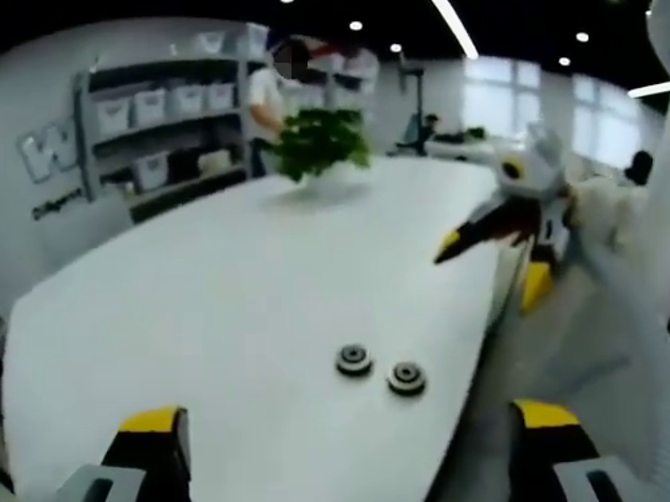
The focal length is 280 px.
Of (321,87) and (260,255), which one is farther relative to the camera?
(321,87)

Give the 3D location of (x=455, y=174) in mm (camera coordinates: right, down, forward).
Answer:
(633, -420, 1382)

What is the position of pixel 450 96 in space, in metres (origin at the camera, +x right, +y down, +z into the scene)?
(2.052, -2.869, 4.347)

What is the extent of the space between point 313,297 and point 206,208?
761 mm

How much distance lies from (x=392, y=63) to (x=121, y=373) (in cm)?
574.8

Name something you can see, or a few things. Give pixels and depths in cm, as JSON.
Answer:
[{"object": "green leafy plant", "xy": [321, 143], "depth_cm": 86.9}]

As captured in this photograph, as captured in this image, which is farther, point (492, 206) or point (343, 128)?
point (343, 128)

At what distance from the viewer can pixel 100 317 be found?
0.422m

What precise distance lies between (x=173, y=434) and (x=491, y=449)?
0.272 meters

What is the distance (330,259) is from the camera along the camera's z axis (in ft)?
1.887

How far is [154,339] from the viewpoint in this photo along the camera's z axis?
371 millimetres

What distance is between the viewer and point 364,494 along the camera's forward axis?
17.9 cm

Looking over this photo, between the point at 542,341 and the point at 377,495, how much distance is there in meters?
0.231

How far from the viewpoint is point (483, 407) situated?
0.837 ft

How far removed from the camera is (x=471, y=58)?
12.612ft

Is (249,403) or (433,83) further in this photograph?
(433,83)

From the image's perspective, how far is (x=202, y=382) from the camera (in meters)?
0.301

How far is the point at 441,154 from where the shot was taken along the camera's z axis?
123.12 inches
